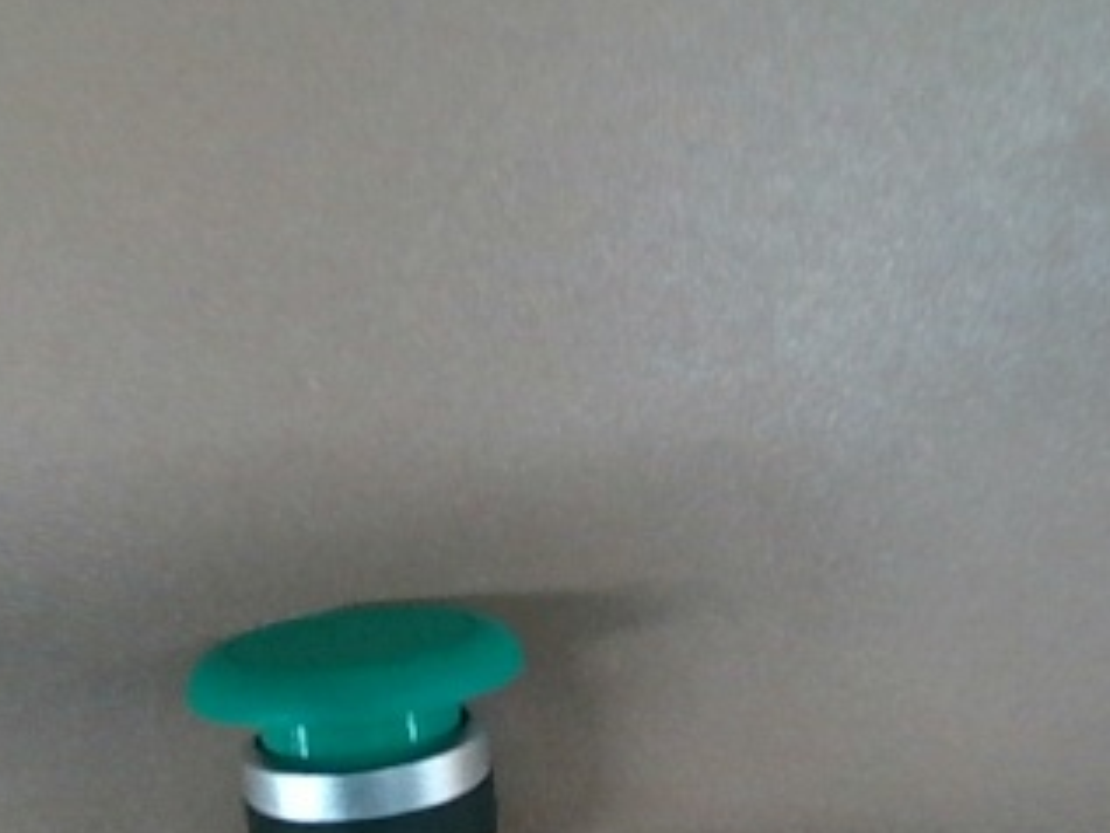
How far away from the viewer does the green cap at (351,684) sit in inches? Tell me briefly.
Close to 6.0 inches.

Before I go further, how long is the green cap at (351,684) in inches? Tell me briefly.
1.5 inches or so.

